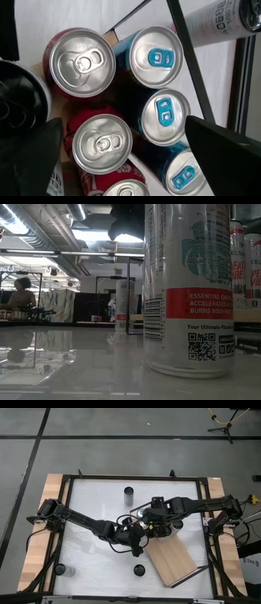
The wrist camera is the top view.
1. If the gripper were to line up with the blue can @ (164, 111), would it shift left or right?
right
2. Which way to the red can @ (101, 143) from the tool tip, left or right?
left
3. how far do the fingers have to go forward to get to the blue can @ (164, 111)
47 mm
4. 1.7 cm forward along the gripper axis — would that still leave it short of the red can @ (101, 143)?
yep
